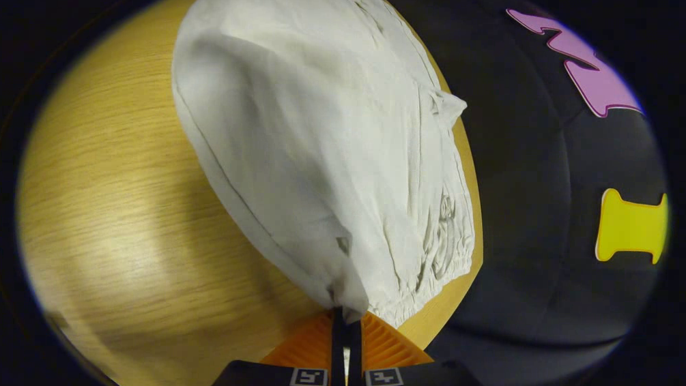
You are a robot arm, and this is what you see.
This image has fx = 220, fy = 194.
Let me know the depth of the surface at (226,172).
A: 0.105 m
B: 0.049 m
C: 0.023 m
A: 0.105 m
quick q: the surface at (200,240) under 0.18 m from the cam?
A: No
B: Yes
B: Yes
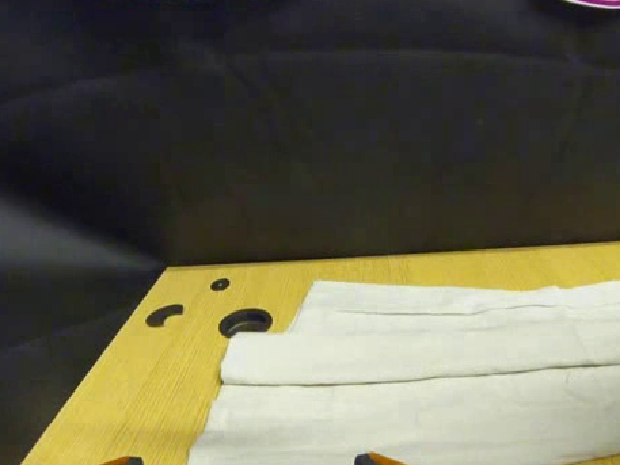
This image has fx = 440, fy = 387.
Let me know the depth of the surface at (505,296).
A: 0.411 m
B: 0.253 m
A: 0.411 m
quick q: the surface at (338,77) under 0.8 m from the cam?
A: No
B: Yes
B: Yes
